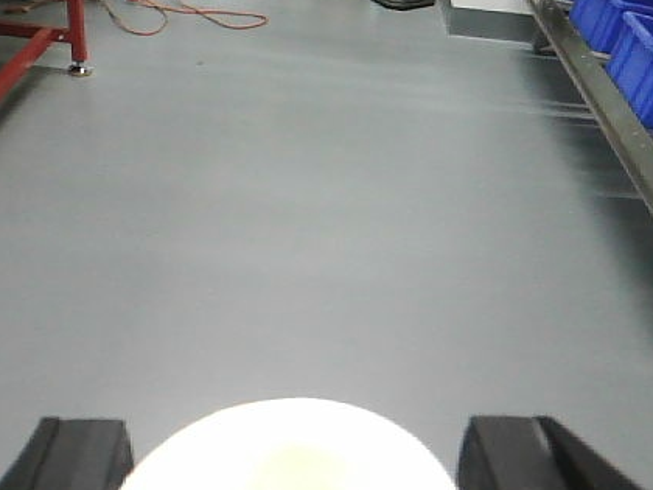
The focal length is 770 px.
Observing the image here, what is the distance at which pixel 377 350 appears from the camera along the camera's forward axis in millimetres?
1637

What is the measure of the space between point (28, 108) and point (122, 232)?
728mm

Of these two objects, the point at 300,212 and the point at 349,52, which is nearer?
the point at 300,212

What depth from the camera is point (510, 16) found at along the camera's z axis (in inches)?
120.90

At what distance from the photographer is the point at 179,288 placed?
1.734 metres

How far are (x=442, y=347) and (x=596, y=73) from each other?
91.3 centimetres

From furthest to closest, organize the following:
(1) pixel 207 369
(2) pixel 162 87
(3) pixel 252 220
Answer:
(2) pixel 162 87 → (3) pixel 252 220 → (1) pixel 207 369

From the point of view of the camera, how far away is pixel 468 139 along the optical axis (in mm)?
2434

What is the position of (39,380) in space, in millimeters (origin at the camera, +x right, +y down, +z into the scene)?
(-556, 263, 1476)

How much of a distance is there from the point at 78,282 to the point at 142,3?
176.2 centimetres

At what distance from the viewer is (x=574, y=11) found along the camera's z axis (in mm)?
2374

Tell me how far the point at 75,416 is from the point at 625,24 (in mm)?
1602

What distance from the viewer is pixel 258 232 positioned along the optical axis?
1938 millimetres

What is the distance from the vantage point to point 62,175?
6.769 ft

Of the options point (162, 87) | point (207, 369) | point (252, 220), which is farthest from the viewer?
point (162, 87)

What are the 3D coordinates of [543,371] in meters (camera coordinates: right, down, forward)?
(0.455, 0.265, 1.639)

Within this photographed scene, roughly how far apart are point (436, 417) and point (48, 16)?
2.216 meters

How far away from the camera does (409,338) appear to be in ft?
5.505

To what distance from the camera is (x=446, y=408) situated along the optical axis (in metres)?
1.524

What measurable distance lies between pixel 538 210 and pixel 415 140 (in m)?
0.460

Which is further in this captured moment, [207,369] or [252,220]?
[252,220]

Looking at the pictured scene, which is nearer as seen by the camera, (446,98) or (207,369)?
(207,369)

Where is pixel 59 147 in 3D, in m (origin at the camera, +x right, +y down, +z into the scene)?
(-0.758, -0.279, 2.179)
